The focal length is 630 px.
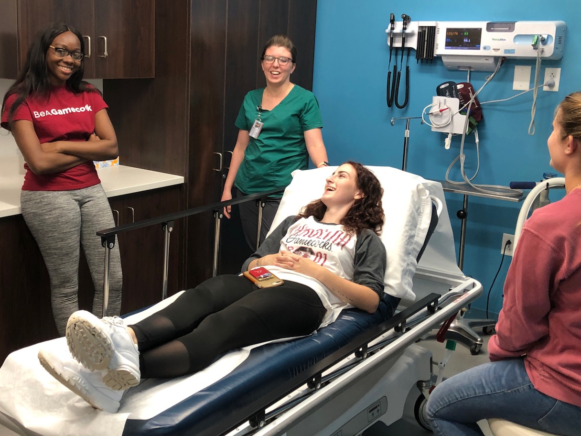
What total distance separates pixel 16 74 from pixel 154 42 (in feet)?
2.58

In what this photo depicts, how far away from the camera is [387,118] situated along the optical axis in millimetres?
3761

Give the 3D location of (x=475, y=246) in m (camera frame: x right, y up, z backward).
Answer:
(1.06, -0.17, -3.58)

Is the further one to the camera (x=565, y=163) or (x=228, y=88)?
(x=228, y=88)

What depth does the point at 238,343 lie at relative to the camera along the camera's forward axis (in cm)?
188

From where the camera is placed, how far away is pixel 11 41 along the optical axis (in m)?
2.64

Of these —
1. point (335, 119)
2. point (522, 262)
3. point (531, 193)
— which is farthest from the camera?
point (335, 119)

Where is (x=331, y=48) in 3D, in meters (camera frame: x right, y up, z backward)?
(0.26, 1.06, -3.90)

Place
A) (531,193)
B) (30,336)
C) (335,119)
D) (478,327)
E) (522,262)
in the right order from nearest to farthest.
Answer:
1. (522,262)
2. (531,193)
3. (30,336)
4. (478,327)
5. (335,119)

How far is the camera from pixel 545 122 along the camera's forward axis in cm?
325

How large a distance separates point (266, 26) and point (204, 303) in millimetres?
2056

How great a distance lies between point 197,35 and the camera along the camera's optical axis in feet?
10.3

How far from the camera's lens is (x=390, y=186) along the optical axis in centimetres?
255

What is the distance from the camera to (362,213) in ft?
7.99

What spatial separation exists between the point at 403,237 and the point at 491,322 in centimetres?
129

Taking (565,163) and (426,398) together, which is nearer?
(565,163)

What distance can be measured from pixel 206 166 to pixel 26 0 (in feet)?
3.84

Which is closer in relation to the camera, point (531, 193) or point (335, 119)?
point (531, 193)

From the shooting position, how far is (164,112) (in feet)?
10.8

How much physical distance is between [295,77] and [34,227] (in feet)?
6.23

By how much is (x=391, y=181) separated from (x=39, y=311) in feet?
5.40

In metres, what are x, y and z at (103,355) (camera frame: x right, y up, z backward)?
(-0.45, -0.33, -1.50)

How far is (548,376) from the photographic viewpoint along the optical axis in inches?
62.4
